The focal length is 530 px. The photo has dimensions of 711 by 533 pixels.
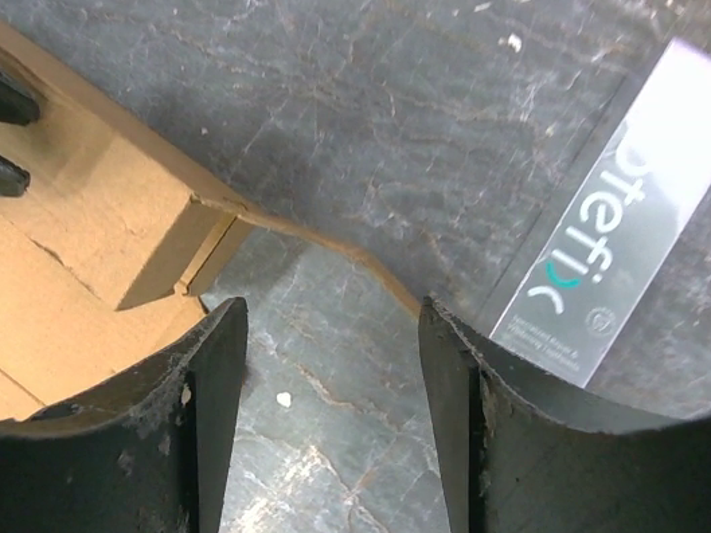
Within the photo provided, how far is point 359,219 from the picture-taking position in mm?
252

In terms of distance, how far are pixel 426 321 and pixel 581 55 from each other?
7.19 inches

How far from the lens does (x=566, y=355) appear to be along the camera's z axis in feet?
0.691

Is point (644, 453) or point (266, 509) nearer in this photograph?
point (644, 453)

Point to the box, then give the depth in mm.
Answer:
(34, 262), 255 mm

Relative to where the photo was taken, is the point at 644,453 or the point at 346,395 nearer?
the point at 644,453

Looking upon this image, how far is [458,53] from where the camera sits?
250 mm

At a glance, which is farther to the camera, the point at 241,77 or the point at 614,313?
the point at 241,77

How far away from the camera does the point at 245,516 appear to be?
25.4cm

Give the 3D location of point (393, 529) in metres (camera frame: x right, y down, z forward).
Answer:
(0.018, 0.124, 0.252)

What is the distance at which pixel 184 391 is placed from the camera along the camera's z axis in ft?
0.290

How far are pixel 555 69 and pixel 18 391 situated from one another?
30.6 centimetres

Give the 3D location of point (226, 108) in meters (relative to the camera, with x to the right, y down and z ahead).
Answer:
(-0.063, -0.078, 0.253)

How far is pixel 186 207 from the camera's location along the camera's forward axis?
16.5 centimetres

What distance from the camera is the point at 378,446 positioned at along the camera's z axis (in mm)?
252

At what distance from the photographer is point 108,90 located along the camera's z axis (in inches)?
10.05

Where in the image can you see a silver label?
(624, 234)

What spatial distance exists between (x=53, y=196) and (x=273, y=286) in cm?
10.8

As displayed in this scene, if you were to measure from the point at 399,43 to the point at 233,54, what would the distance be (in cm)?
8.2
